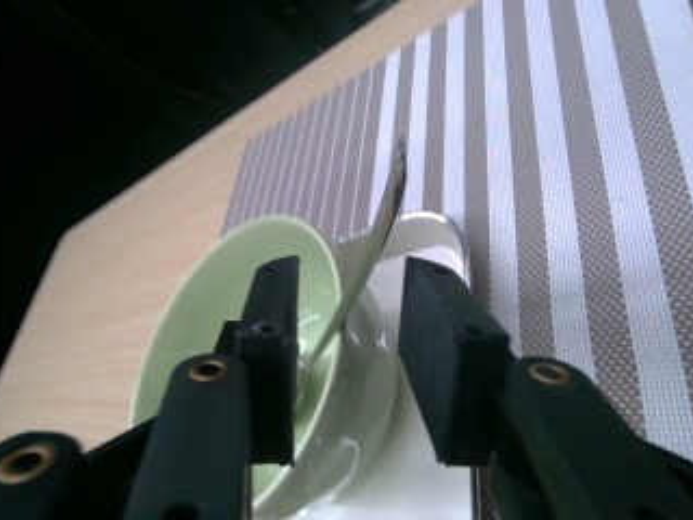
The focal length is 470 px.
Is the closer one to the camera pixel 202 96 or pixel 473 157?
pixel 473 157

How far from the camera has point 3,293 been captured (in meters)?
1.137

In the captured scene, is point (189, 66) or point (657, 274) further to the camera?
point (189, 66)

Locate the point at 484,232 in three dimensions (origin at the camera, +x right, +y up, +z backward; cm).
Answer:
(5.9, 1.2, -21.0)

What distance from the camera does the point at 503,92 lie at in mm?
239

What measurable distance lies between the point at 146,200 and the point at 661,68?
0.498 meters

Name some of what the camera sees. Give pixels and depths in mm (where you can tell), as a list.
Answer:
- pale green bowl (215,293): 222 mm
- metal spoon (386,215)

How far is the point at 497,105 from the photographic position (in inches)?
9.38

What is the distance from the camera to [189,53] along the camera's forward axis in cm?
148.1

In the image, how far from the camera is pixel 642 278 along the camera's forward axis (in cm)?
16.2

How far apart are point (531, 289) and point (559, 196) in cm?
4.1

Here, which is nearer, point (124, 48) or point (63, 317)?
point (63, 317)

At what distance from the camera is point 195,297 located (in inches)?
8.72

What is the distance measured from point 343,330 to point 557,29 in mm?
191

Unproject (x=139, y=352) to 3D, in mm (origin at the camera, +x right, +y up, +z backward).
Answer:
(-171, -76, -376)

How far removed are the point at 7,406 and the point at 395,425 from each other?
22.97 inches

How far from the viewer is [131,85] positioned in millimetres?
1492

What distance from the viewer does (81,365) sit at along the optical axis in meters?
0.449
